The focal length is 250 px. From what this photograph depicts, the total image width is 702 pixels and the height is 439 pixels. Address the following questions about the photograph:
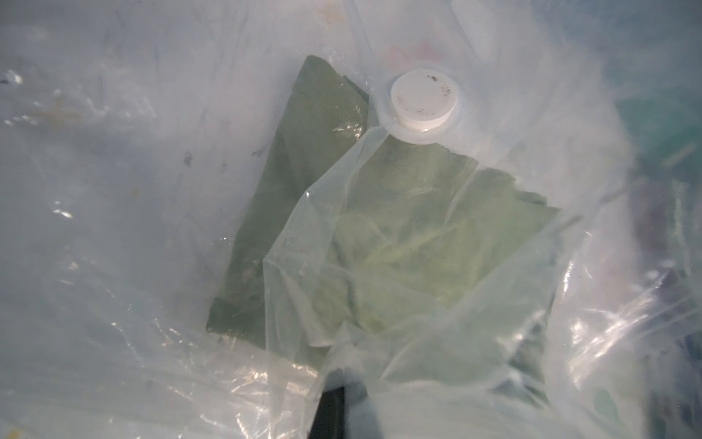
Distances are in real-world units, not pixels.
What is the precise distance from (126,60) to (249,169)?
93mm

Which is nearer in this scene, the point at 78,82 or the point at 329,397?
the point at 329,397

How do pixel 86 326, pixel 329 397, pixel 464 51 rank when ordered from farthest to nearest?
1. pixel 464 51
2. pixel 86 326
3. pixel 329 397

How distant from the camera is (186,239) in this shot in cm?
14.4

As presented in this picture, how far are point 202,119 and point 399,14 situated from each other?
192 millimetres

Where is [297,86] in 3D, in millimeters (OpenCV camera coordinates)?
(-37, -92, 177)

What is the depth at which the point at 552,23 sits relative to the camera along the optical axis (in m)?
0.31

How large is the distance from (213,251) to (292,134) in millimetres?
90

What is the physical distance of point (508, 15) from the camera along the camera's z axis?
0.28 meters

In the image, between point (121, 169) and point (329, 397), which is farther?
point (121, 169)

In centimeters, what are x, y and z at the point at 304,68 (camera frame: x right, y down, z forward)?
(-3.3, -10.6, 18.2)

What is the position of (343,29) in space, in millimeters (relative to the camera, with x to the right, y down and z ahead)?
(-3, -148, 201)

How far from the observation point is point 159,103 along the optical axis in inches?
5.95

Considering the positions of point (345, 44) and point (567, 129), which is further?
point (567, 129)

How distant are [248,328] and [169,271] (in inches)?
2.13

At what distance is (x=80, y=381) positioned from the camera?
0.393 ft

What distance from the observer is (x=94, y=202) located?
5.24 inches

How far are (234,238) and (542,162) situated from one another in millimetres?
301

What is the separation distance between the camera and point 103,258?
0.13m

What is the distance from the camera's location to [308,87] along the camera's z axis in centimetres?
18.3

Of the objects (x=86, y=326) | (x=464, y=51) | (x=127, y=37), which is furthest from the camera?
(x=464, y=51)

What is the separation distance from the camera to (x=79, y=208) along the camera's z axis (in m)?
0.13

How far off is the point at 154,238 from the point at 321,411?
13.0 cm
